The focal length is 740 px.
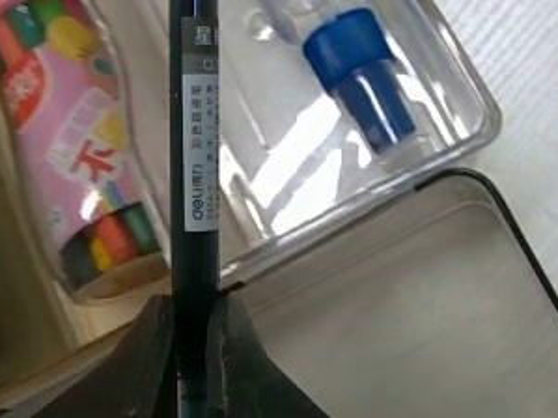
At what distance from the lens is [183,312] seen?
0.132 meters

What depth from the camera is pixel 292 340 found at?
0.230 meters

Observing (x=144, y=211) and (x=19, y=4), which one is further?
(x=19, y=4)

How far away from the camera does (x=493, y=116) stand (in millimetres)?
216

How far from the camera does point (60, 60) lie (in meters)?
0.219

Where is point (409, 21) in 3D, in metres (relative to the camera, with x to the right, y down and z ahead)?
(0.039, -0.056, 0.225)

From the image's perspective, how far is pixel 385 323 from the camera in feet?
0.730

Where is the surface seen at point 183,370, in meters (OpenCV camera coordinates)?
(-0.015, 0.026, 0.117)

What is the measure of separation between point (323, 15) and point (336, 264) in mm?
74

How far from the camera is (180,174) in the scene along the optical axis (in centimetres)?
13.5

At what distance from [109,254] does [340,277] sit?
70 millimetres

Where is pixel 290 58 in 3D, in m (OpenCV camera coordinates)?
(0.003, -0.049, 0.240)

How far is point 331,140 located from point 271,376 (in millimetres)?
142

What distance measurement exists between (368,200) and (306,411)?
139 mm

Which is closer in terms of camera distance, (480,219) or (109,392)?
(109,392)

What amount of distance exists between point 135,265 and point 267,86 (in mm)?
75

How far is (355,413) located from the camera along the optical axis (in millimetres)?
223

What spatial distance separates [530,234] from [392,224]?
3.9 centimetres

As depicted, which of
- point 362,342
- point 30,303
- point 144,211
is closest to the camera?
point 144,211

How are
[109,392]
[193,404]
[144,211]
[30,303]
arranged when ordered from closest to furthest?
[109,392]
[193,404]
[144,211]
[30,303]

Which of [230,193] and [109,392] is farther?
[230,193]

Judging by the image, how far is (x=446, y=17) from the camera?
0.226 metres

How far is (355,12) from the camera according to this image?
0.683ft
